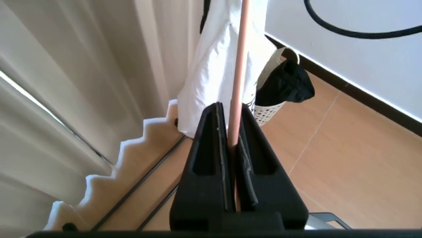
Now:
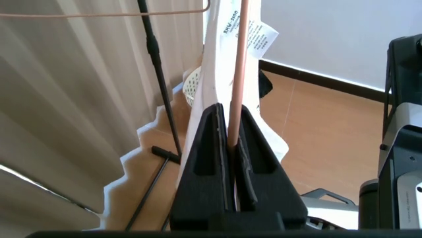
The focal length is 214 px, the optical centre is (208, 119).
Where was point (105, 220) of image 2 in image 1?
[116, 171]
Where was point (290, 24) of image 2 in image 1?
[357, 30]
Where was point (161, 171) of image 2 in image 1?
[178, 145]
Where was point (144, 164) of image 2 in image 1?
[164, 133]
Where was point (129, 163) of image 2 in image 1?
[150, 128]
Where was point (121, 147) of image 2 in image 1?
[148, 110]
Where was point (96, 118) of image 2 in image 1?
[132, 77]
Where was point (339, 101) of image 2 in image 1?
[381, 128]
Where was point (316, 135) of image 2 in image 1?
[342, 155]
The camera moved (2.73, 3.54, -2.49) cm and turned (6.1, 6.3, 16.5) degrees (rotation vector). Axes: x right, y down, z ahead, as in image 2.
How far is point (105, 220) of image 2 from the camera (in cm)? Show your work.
Same point in image 1: (116, 171)
Lens distortion: small
Without the rotation = (116, 171) rotated by (-6.1, -6.3, -16.5) degrees = (107, 229)
Shift in y = 229 - 220 = 9 px, too small to triangulate
Estimated depth ≈ 105.9 cm
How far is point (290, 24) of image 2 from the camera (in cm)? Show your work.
Same point in image 1: (357, 30)
Lens distortion: small
Without the rotation = (357, 30) rotated by (-6.1, -6.3, -16.5) degrees = (295, 29)
Shift in x = 295 - 290 = 5 px, too small to triangulate
Estimated depth ≈ 134.7 cm
